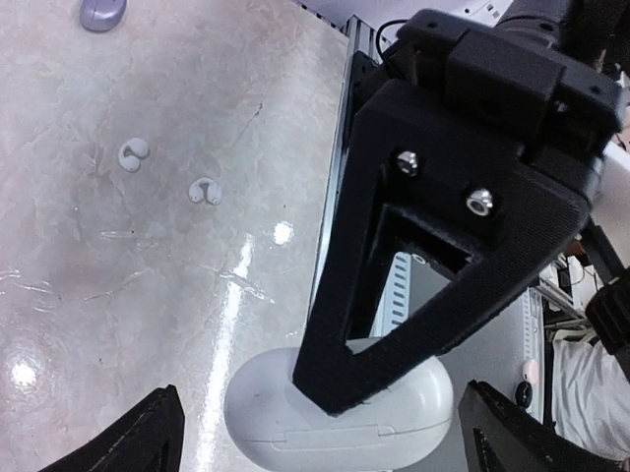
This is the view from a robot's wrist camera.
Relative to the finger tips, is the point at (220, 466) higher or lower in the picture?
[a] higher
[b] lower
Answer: b
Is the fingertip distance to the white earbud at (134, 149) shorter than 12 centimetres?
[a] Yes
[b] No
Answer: b
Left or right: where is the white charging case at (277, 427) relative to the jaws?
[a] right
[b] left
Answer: b
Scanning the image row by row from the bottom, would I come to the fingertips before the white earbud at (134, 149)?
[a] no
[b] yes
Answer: b
